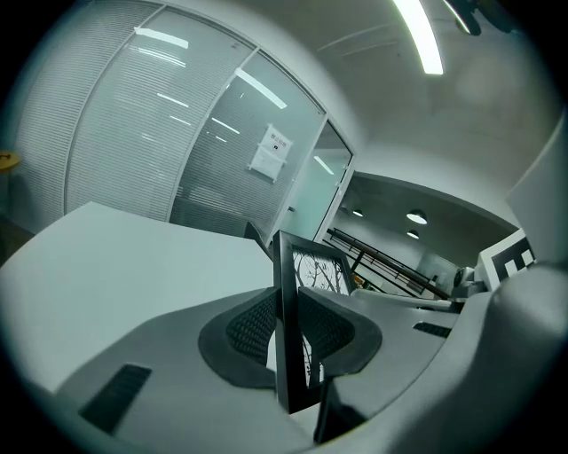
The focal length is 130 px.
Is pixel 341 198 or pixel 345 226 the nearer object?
pixel 341 198

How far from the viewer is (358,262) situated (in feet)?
6.339

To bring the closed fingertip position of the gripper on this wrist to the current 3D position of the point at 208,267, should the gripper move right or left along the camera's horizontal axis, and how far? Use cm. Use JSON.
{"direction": "left", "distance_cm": 30.2}

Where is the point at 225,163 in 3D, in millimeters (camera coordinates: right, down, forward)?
(-533, -547, 1090)

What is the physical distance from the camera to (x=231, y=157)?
109.2cm

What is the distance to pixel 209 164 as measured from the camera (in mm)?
1016

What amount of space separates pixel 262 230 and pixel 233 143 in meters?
1.002

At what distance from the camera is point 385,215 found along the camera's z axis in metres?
5.170

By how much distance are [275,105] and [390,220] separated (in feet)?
21.205

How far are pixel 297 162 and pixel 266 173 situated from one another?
1.385ft

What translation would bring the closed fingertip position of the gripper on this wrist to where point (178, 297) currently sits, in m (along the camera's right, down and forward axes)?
(-0.299, 0.147, 0.173)

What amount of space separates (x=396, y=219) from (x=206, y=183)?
6.907 metres

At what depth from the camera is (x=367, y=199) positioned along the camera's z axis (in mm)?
5305

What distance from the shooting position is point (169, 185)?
883 millimetres

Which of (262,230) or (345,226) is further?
(345,226)

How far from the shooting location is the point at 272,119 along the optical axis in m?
1.124

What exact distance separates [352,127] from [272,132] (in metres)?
1.451

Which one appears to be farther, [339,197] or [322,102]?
[339,197]

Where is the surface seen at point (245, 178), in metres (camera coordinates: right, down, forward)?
(-0.390, -0.448, 1.247)

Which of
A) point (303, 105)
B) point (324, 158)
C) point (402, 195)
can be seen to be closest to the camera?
point (303, 105)

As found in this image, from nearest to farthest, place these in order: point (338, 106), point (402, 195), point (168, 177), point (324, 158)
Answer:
point (168, 177) < point (338, 106) < point (324, 158) < point (402, 195)

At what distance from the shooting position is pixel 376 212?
17.670 ft

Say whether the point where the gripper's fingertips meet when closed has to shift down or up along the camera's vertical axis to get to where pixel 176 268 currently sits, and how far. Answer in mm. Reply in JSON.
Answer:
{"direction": "down", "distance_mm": 95}

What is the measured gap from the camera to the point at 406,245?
4.846 metres

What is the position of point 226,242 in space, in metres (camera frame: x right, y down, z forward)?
(-0.325, 0.101, 0.709)

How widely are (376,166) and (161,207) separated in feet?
9.521

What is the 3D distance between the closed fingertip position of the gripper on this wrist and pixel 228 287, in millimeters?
403
